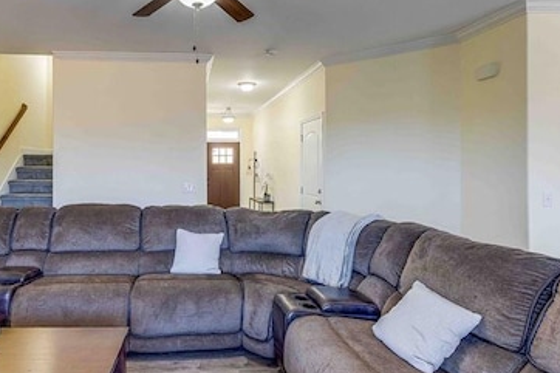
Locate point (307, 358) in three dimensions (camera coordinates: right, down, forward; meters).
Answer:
(0.11, 0.84, 2.10)

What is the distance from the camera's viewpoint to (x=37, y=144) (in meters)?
6.13

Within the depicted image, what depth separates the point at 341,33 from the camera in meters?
4.21

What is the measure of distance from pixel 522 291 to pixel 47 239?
3301 mm

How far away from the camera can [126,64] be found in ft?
14.9

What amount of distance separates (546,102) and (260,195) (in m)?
6.20

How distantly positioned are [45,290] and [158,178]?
2131mm

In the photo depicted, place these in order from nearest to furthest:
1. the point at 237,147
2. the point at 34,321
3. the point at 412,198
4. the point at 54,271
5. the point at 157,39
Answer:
the point at 34,321, the point at 54,271, the point at 157,39, the point at 412,198, the point at 237,147

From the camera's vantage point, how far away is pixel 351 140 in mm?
5114

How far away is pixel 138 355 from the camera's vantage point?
2886 mm

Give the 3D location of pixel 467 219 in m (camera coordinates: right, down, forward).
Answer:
(1.84, 0.32, 4.53)

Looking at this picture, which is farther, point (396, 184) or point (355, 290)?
point (396, 184)

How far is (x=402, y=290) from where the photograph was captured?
8.18 ft

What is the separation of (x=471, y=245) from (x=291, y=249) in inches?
62.9

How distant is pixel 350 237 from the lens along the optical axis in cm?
311

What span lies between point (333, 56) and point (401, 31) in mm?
949

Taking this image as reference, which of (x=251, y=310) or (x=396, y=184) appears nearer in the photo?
(x=251, y=310)

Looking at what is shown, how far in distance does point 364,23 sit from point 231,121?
21.1 feet

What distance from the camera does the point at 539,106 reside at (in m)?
3.75

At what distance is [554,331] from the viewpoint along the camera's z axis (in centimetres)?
163

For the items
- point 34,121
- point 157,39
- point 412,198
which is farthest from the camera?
point 34,121

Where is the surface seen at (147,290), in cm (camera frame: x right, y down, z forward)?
(-97, 75, 287)

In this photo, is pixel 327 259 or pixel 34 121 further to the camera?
pixel 34 121
